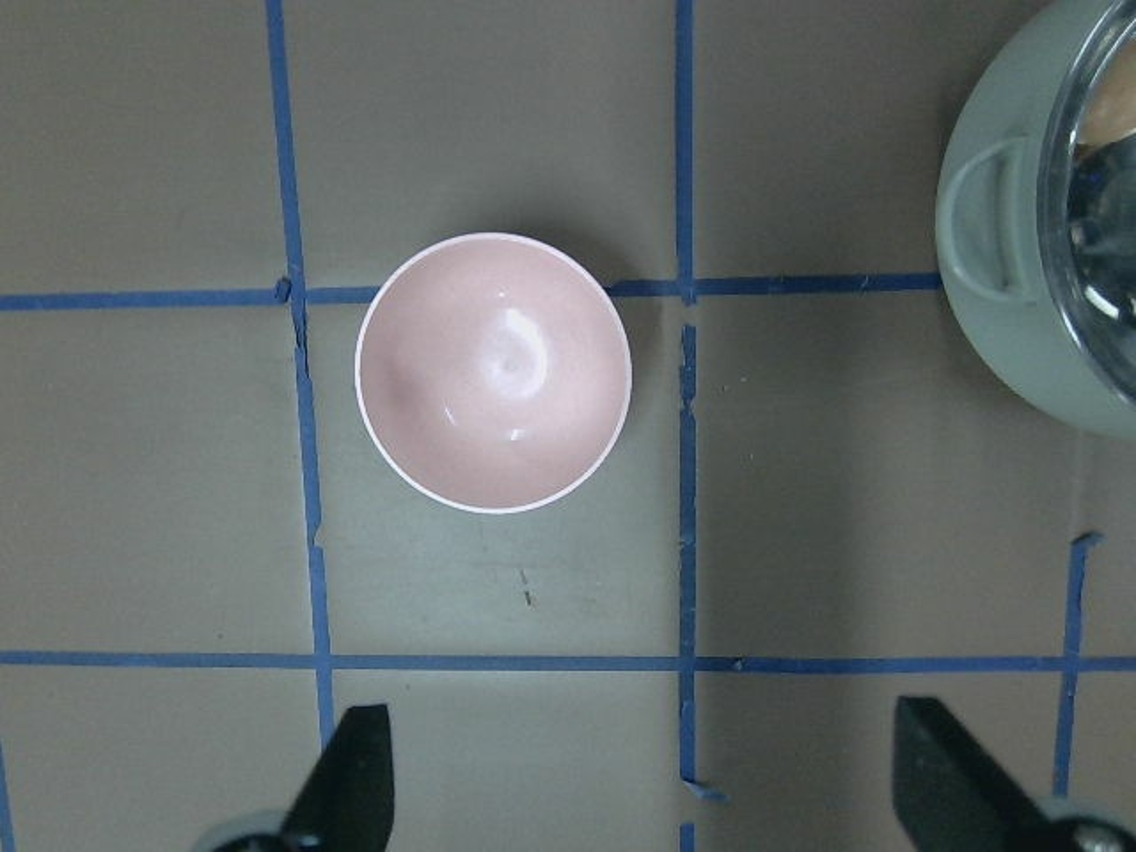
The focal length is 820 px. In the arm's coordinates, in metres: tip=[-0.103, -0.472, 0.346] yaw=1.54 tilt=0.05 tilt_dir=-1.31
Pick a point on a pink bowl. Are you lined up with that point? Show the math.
Pink bowl: at (494, 355)
Spot straight below the gripper: (627, 447)
Gap right in the image ≈ -0.080 m
Gap up in the image ≈ 0.059 m
Image right, in the arm's axes = (cos(yaw), sin(yaw)) = (cos(1.54), sin(1.54)) = (0.031, 1.000)
Image up, in the arm's axes = (-sin(yaw), cos(yaw)) = (-1.000, 0.031)
Move = gap right · image right + gap up · image up = -0.080 · (0.031, 1.000) + 0.059 · (-1.000, 0.031) = (-0.061, -0.078) m
New position = tip + move = (-0.103, -0.472) + (-0.061, -0.078) = (-0.164, -0.550) m
Length of the move = √((-0.061)² + (-0.078)²) = 0.099 m
Lined up (within 0.02 m)? 0.099 ≥ 0.02, so no
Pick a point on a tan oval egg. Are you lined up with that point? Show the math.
Tan oval egg: at (1110, 116)
Spot straight below the gripper: (627, 447)
Gap right in the image ≈ 0.238 m
Gap up in the image ≈ 0.172 m
Image right, in the arm's axes = (cos(yaw), sin(yaw)) = (cos(1.54), sin(1.54)) = (0.031, 1.000)
Image up, in the arm's axes = (-sin(yaw), cos(yaw)) = (-1.000, 0.031)
Move = gap right · image right + gap up · image up = 0.238 · (0.031, 1.000) + 0.172 · (-1.000, 0.031) = (-0.165, 0.243) m
New position = tip + move = (-0.103, -0.472) + (-0.165, 0.243) = (-0.268, -0.229) m
Length of the move = √((-0.165)² + 0.243²) = 0.294 m
Lined up (within 0.02 m)? 0.294 ≥ 0.02, so no
